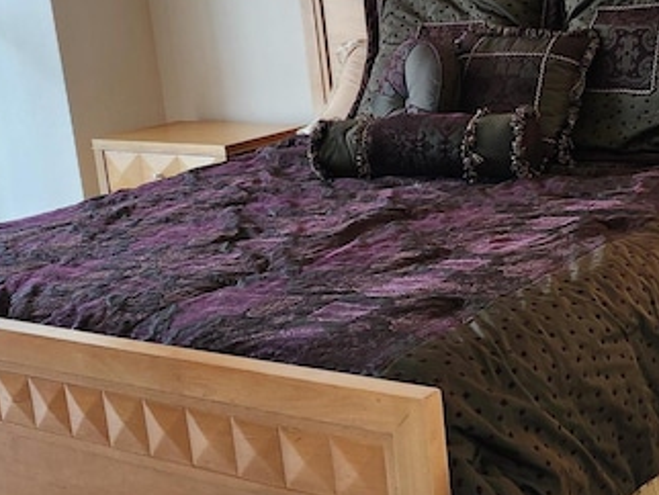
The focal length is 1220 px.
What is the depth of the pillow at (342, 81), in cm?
367.4
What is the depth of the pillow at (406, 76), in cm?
312.8
